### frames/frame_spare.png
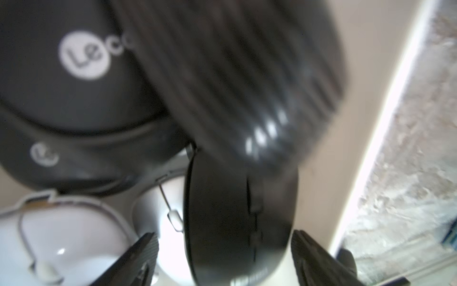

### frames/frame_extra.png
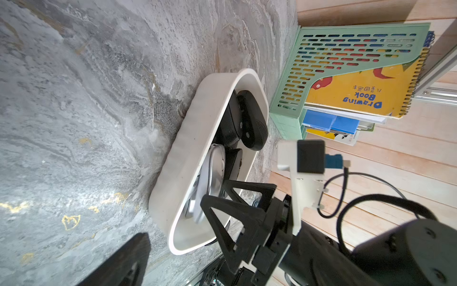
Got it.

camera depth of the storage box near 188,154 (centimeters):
18.4
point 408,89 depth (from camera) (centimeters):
34.1
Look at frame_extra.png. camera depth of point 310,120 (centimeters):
49.5
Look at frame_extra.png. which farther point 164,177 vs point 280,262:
point 164,177
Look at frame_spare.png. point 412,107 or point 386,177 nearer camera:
point 412,107
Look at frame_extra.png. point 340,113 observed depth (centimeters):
42.4
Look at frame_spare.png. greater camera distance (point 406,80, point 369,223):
point 369,223
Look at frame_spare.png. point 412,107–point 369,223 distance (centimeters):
14.3
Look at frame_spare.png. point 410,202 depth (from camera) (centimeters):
21.7
